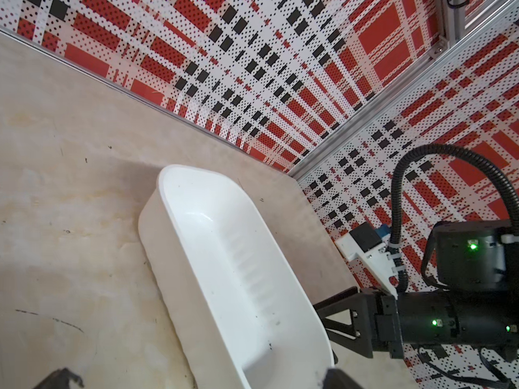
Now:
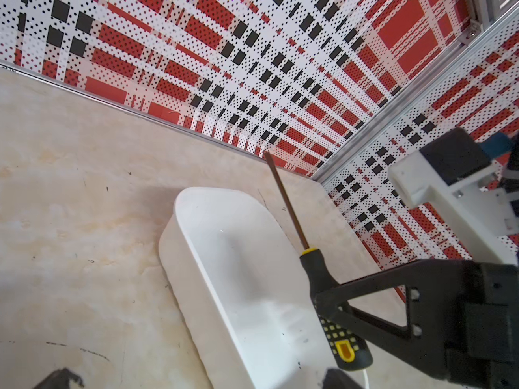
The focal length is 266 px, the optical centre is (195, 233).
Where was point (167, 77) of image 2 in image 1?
[152, 54]
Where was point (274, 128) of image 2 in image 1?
[256, 120]
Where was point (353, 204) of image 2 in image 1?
[325, 202]
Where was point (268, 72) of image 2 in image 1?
[254, 63]
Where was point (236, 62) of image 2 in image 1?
[223, 47]
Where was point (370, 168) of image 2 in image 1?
[342, 168]
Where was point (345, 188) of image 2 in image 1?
[318, 186]
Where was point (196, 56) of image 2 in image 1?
[184, 37]
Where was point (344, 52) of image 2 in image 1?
[326, 52]
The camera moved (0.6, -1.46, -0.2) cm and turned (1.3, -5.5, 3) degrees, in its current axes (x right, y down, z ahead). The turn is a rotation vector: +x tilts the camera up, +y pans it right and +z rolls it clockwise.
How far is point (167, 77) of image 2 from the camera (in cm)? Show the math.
In image 1: (152, 54)
Lens distortion: small, but non-square pixels can throw off triangulation
Estimated depth ≈ 45.7 cm
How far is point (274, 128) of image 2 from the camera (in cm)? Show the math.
In image 1: (256, 120)
Lens distortion: small, but non-square pixels can throw off triangulation
Estimated depth ≈ 63.6 cm
